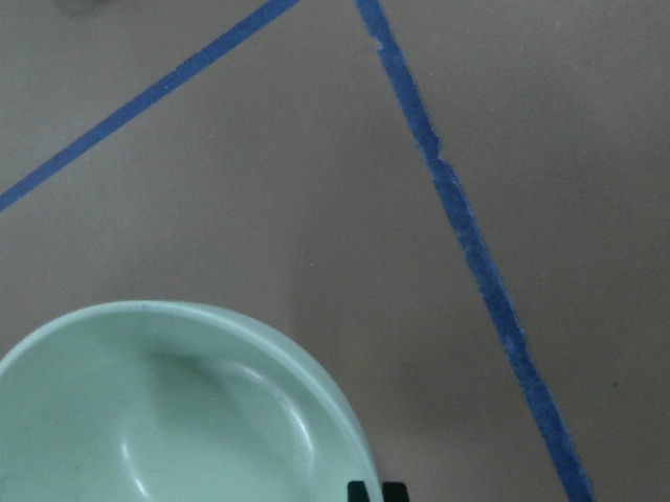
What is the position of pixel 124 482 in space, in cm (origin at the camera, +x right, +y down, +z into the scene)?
(-8.8, 9.7, 20.1)

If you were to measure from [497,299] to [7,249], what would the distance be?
30.2cm

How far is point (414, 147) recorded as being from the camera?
209mm

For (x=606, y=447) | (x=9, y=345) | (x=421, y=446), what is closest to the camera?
(x=606, y=447)

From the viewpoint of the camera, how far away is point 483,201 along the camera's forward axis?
0.199m

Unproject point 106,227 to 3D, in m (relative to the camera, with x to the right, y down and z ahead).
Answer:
(-0.133, -0.013, 0.279)

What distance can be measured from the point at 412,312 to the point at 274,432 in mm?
77

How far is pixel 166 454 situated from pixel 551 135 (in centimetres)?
20.3

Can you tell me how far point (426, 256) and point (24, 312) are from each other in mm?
259

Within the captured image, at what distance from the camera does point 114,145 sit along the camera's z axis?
0.904 feet

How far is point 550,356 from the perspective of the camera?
19.0 centimetres

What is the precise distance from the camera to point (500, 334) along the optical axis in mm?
197

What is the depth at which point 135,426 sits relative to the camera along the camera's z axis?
0.201m

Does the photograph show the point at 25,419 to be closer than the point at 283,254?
Yes

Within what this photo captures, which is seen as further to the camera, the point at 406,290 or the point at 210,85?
the point at 210,85

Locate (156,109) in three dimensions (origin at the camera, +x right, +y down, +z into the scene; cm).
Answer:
(-9.8, -7.6, 26.3)

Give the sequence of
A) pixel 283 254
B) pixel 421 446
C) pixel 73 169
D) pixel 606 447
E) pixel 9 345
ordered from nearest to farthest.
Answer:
pixel 606 447 → pixel 421 446 → pixel 283 254 → pixel 73 169 → pixel 9 345

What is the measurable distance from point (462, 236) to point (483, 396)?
67 millimetres

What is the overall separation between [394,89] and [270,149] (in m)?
0.066

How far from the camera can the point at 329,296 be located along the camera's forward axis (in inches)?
8.87

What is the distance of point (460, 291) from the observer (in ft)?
0.665

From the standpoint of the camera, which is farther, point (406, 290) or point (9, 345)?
point (9, 345)

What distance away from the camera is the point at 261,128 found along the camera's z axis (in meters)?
0.238
